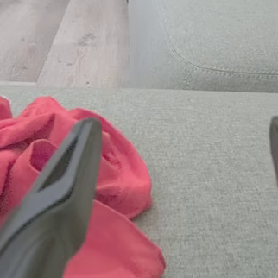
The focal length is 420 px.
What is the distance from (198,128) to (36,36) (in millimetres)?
1326

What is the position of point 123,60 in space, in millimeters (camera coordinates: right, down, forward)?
(-48, -263, 1397)

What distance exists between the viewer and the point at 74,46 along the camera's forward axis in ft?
4.831

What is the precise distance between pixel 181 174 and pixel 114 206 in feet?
0.199

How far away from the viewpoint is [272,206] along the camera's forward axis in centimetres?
24.8

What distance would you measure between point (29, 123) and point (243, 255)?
5.26 inches

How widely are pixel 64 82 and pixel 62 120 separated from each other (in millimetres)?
1026

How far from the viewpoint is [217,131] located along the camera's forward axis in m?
0.328

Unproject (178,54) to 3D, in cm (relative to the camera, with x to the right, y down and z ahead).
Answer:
(5.7, -12.2, 59.9)

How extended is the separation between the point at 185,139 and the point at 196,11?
1.469 feet

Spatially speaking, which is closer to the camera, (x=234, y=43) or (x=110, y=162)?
(x=110, y=162)

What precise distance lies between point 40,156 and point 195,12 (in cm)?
55.4

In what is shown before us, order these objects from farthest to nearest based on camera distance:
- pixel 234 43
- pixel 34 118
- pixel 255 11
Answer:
1. pixel 255 11
2. pixel 234 43
3. pixel 34 118

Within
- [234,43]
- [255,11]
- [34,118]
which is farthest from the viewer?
[255,11]

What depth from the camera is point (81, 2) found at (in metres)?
1.923

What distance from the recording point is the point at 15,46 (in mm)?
1433

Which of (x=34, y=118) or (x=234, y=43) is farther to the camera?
(x=234, y=43)

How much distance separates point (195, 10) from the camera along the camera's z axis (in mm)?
707

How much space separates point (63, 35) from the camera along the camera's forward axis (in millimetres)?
1571

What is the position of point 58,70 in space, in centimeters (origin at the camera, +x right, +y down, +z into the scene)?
(-24.2, -21.0, 130.1)

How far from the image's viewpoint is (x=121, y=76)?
4.210 ft

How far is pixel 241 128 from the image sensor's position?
1.103 ft
